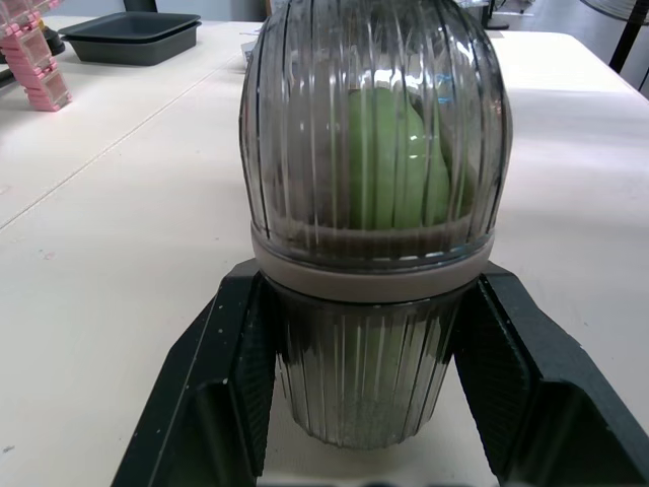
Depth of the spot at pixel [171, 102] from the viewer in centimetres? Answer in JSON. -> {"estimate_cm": 32.4}
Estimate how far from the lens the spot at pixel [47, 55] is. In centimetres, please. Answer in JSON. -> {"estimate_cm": 29.1}
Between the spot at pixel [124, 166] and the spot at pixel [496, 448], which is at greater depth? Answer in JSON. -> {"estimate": "spot at pixel [124, 166]"}
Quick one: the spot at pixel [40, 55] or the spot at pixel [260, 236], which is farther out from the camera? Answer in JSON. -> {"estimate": "spot at pixel [40, 55]"}
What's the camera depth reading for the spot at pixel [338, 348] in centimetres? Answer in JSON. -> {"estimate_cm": 7.4}
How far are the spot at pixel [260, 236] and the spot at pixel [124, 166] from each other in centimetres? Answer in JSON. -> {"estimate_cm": 19.7}
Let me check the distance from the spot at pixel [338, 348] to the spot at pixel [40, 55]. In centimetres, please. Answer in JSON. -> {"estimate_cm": 33.5}
